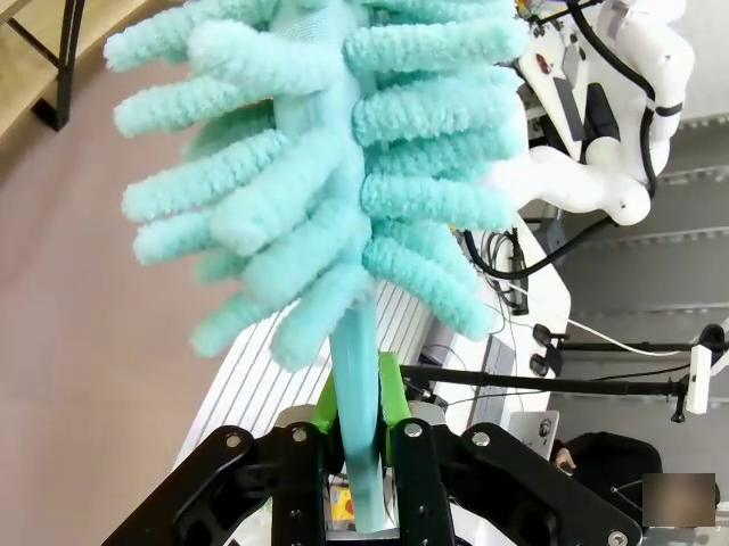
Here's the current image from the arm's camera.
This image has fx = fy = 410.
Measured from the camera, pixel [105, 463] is 1.5 feet away.
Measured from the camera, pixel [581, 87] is 6.5 feet away.
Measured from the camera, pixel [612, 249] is 9.0 feet away.
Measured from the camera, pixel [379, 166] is 0.3 feet away.
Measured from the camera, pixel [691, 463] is 5.3 feet away.
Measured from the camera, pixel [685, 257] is 7.4 feet away.
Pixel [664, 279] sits 7.6 feet from the camera.
